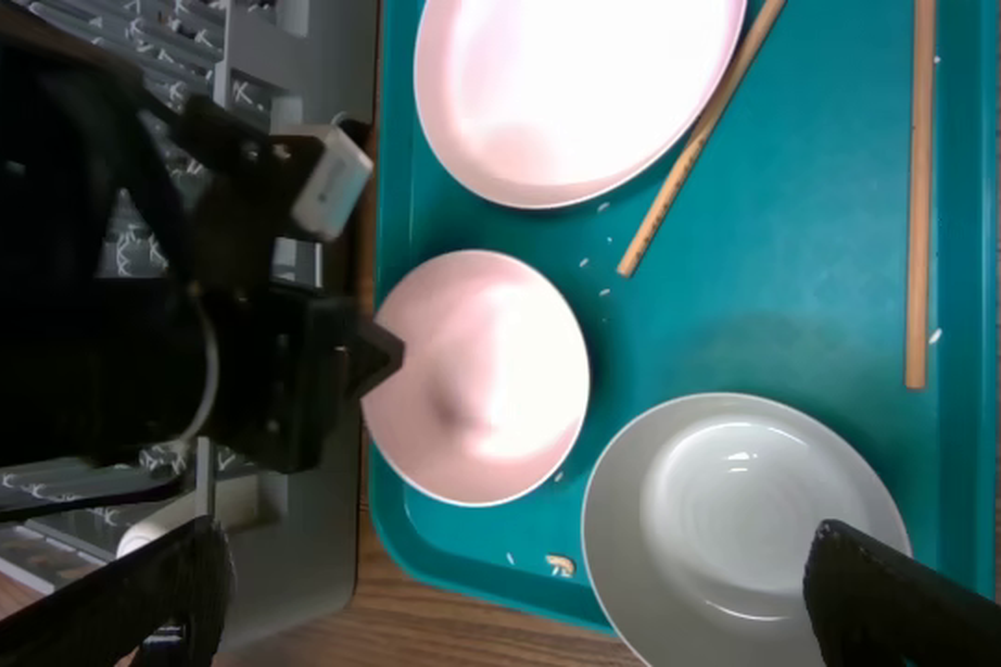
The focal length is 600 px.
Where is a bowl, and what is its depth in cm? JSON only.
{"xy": [725, 473], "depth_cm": 26.9}
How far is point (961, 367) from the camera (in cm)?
22.3
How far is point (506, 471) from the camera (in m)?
0.321
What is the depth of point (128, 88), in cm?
14.5
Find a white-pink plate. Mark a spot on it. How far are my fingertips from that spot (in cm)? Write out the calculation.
Where the fingertips would meet: pixel (514, 551), depth ≈ 9.5 cm
White-pink plate: pixel (473, 415), depth ≈ 34.2 cm
Forward = object depth − fingertip depth = 34.2 − 9.5 = 24.7 cm
Right of the fingertips ≈ -2.4 cm
Down from the fingertips ≈ 1.4 cm
Distance = √(forward² + right² + down²) = √(24.7² + (-2.4)² + 1.4²) = 24.9 cm
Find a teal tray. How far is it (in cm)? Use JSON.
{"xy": [757, 308], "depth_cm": 26.7}
